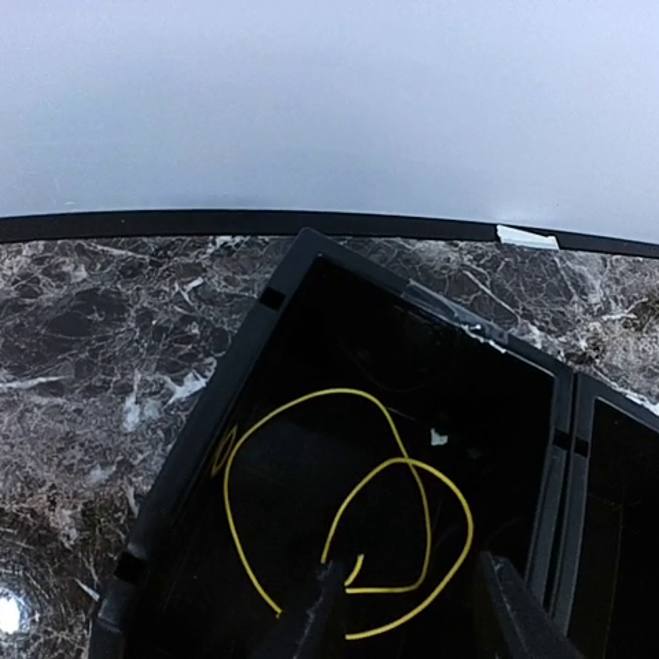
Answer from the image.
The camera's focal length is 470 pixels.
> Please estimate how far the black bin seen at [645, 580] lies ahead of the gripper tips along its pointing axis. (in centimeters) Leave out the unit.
7.3
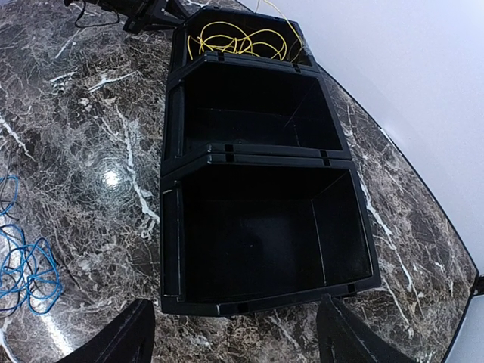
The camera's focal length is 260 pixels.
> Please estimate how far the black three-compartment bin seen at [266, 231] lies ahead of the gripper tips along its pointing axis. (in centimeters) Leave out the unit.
15.6
